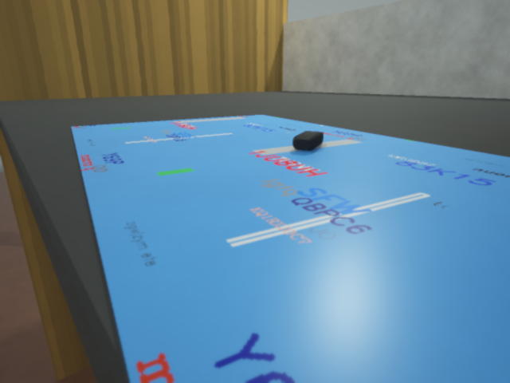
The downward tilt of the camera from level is 18 degrees.
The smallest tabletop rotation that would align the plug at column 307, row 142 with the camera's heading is 24 degrees.
